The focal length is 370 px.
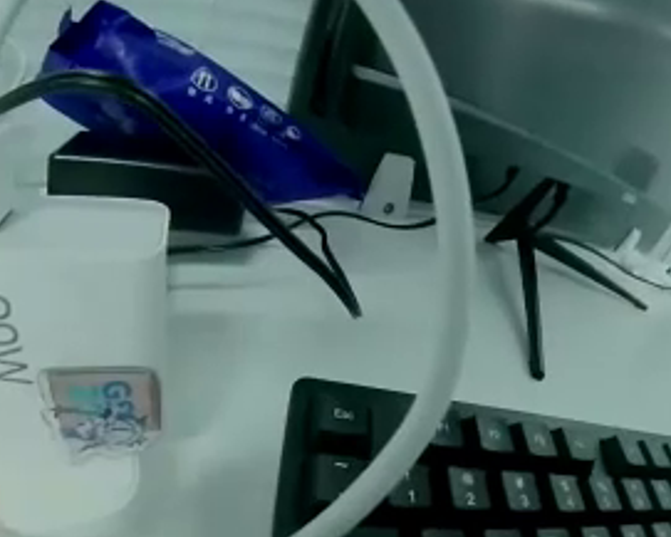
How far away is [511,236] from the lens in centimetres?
37.9

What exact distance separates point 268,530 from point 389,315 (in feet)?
0.477

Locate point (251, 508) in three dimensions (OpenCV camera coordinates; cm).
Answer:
(-3.2, 7.6, 10.8)

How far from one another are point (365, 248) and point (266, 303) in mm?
108

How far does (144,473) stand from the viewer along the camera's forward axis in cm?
11.3

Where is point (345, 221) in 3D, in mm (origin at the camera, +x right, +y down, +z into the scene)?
(8, -40, 332)

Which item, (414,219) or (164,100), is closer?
(164,100)

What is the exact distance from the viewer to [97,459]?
8.4 cm

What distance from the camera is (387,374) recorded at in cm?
17.8

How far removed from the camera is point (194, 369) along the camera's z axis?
0.159 metres

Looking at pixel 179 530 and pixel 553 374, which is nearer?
pixel 179 530

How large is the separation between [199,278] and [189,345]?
56 mm

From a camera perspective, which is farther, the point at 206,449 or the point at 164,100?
the point at 164,100

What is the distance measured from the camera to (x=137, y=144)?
0.629 feet

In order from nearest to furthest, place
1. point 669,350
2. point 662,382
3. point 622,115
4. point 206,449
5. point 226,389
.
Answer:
1. point 206,449
2. point 226,389
3. point 622,115
4. point 662,382
5. point 669,350

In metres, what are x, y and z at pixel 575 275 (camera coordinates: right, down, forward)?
(0.276, -0.007, 0.389)

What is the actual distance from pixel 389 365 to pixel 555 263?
1.056 ft

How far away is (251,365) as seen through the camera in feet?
0.549

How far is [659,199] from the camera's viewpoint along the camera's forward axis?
33.9 centimetres

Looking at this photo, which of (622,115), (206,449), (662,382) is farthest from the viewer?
(662,382)

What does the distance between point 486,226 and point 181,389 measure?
1.240ft

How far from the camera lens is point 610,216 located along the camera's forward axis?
0.524 metres

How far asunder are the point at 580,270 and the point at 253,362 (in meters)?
0.374
